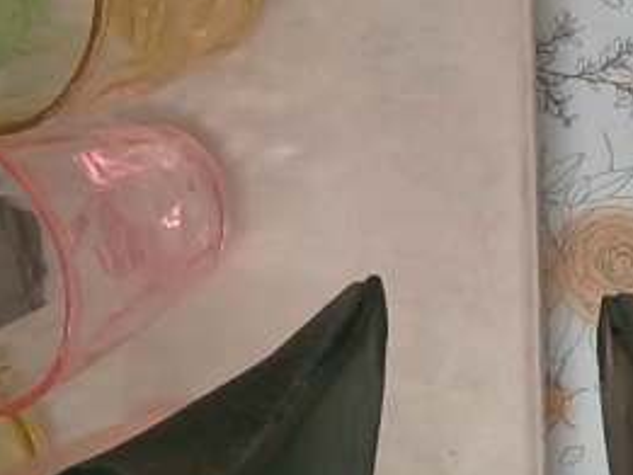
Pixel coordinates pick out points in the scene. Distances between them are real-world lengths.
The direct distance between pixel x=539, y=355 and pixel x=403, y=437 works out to 7 centimeters.
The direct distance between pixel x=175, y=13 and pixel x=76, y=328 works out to 9 centimeters.
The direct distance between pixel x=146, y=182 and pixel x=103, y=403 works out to 13 centimeters.
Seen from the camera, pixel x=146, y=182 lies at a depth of 30 centimeters.
